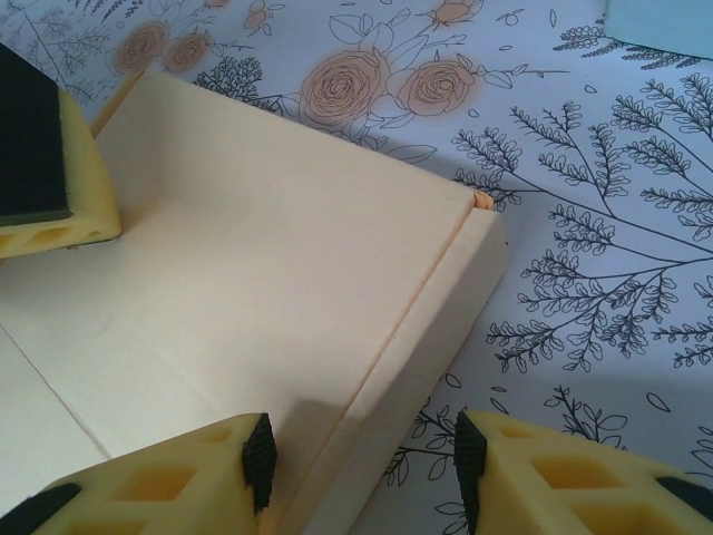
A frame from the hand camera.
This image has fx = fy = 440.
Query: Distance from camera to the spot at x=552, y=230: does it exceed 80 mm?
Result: Yes
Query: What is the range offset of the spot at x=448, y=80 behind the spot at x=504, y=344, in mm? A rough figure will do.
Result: Around 40 mm
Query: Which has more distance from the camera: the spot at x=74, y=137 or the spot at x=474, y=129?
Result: The spot at x=474, y=129
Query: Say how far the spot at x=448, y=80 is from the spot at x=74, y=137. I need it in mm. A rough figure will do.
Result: Around 125 mm
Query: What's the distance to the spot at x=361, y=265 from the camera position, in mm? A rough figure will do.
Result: Around 106 mm
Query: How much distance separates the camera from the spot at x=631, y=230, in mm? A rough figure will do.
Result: Around 122 mm
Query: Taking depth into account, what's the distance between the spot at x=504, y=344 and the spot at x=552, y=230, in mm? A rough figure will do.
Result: Around 38 mm
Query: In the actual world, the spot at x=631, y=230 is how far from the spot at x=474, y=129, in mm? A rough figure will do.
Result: Around 60 mm
